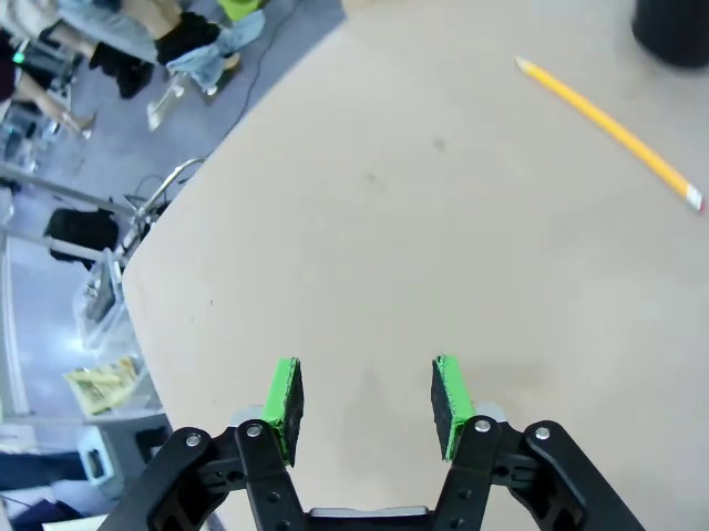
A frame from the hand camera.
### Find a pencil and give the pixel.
column 613, row 127

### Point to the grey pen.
not in frame

